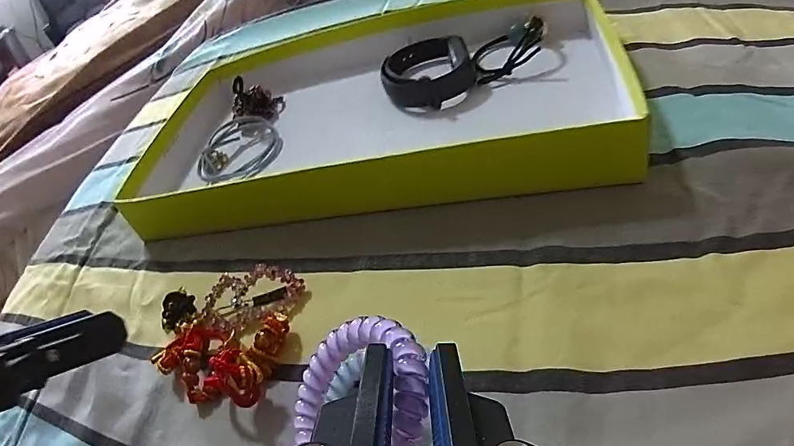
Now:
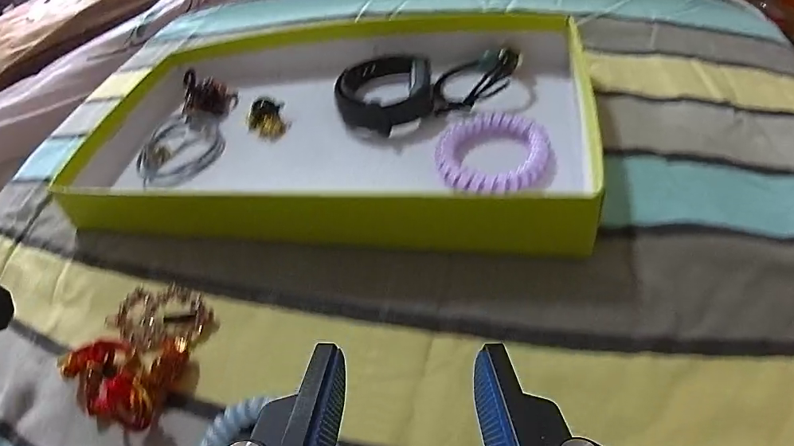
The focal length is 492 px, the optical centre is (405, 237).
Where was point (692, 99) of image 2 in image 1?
[705, 40]
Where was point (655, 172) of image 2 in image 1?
[686, 104]
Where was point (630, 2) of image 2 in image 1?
out of view
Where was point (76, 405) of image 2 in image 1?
[174, 398]
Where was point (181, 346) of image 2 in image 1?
[280, 317]
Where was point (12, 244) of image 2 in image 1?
[76, 268]
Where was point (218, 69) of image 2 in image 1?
[259, 78]
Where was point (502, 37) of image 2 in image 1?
[525, 9]
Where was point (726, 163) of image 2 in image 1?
[747, 89]
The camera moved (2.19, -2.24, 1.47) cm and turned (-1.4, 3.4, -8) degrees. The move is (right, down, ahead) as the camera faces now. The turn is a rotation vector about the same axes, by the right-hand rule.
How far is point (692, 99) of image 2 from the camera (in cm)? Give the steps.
Same point in image 1: (705, 40)
Lens distortion: too large to triangulate
Estimated depth ≈ 23.5 cm
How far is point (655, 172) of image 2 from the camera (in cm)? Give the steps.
Same point in image 1: (686, 104)
Lens distortion: too large to triangulate
Estimated depth ≈ 20.4 cm
